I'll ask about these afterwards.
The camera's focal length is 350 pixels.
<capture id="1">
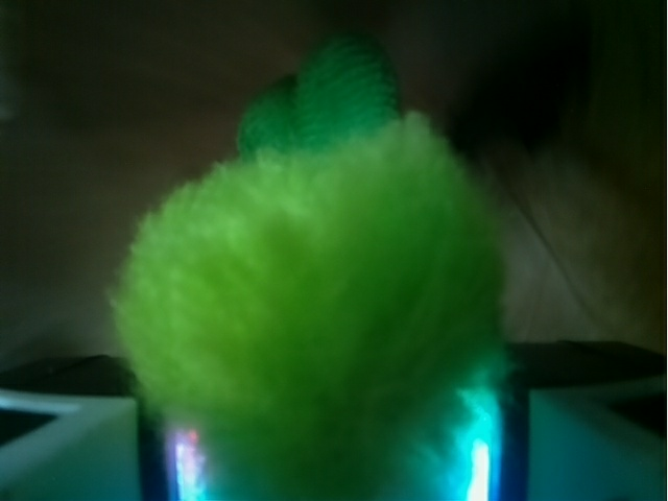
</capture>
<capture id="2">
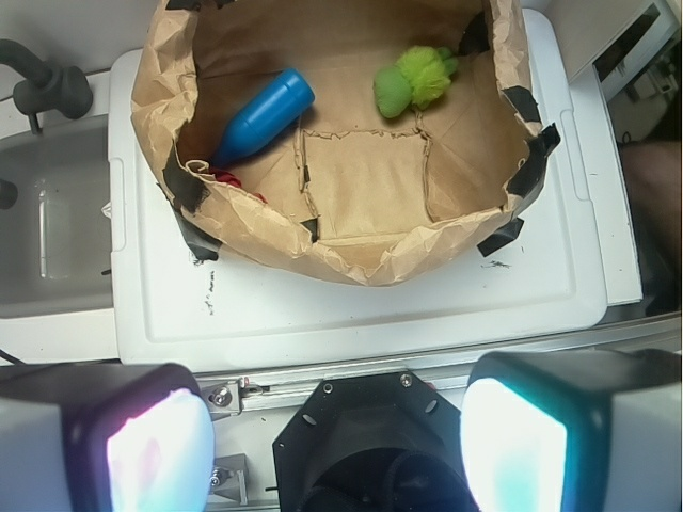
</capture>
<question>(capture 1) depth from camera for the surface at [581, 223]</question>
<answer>Close to 3.6 in.</answer>
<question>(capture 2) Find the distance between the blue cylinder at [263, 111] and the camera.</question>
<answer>I'd say 10.6 in.</answer>
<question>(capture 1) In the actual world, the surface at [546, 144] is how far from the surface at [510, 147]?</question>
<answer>Straight line: 0.4 in.</answer>
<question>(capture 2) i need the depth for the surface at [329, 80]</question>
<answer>11.9 in, roughly.</answer>
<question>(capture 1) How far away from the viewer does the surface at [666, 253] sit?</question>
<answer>About 3.1 in from the camera.</answer>
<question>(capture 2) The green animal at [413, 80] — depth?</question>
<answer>10.6 in or so.</answer>
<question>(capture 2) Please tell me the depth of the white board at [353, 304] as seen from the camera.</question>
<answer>11.1 in, roughly.</answer>
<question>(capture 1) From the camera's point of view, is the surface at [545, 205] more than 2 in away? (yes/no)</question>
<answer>Yes</answer>
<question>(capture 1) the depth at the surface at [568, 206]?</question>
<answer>The depth is 3.6 in.</answer>
